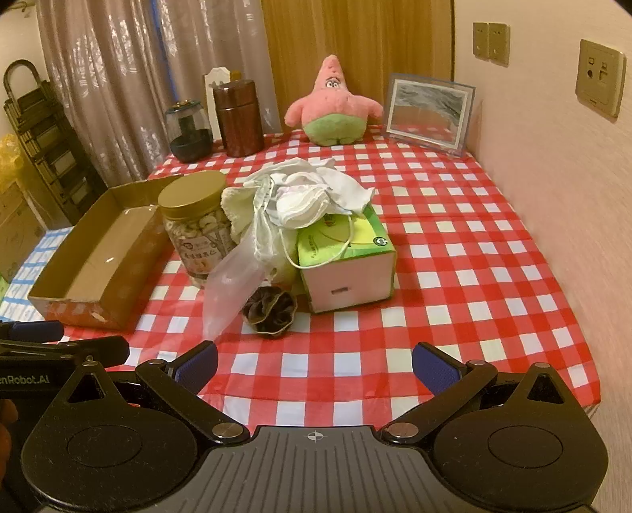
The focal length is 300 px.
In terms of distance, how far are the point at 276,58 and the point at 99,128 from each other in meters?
1.806

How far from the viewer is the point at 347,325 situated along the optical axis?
1.104 ft

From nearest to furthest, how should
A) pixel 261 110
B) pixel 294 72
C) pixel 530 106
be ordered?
pixel 530 106, pixel 294 72, pixel 261 110

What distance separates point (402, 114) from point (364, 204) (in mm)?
469

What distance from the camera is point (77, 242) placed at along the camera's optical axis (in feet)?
1.536

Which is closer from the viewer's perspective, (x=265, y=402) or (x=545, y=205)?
(x=265, y=402)

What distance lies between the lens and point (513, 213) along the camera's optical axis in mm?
457

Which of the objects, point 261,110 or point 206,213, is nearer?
point 206,213

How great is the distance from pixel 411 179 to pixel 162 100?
167.2 cm

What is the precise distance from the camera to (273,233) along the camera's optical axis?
30.5 cm

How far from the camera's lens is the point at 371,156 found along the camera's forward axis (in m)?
0.659

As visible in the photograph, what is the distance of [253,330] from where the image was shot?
34.3 centimetres

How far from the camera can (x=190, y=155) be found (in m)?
0.745

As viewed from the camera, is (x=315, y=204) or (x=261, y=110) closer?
(x=315, y=204)

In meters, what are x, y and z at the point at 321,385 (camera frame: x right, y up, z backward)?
(0.005, -0.130, -0.283)

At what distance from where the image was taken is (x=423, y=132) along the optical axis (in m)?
0.653

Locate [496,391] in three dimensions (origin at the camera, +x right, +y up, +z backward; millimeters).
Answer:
(60, -44, -78)

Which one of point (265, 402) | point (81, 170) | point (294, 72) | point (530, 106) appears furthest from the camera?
point (81, 170)

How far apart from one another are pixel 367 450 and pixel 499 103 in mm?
660

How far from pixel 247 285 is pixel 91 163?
247.6 centimetres

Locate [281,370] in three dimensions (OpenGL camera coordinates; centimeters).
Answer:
(-3.6, -12.0, -29.9)

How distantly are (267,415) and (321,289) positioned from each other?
14.4 centimetres

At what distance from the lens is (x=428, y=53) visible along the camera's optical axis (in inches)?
25.58
